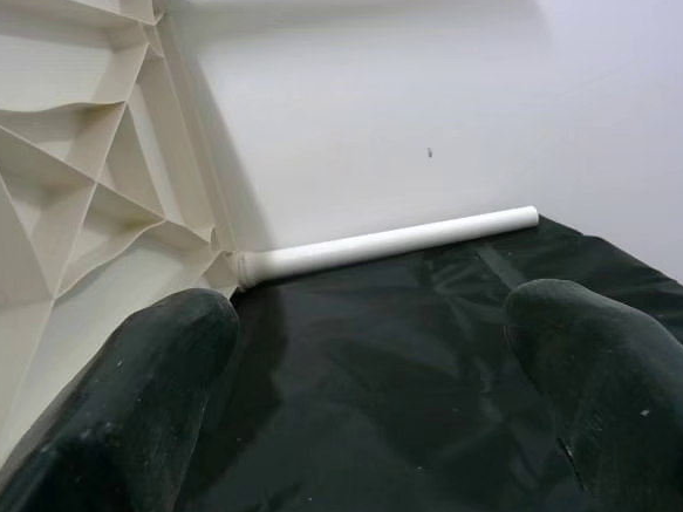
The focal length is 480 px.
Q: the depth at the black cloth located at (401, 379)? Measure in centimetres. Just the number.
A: 33
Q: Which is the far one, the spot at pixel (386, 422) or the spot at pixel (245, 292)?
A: spot at pixel (245, 292)
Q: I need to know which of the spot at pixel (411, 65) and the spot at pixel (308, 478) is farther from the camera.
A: spot at pixel (411, 65)
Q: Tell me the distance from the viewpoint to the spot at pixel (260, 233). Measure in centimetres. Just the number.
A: 65
